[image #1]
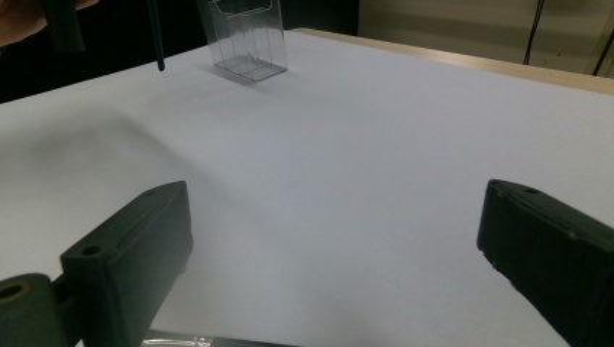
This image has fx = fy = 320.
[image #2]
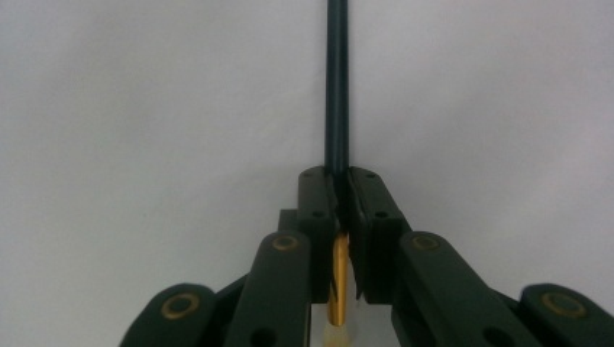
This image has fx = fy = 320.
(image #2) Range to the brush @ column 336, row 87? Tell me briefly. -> Around 4.1 inches.
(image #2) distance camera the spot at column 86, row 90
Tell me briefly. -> Estimated at 4.2 inches.
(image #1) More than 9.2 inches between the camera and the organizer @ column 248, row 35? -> yes
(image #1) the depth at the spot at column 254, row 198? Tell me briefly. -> Close to 9.4 inches.
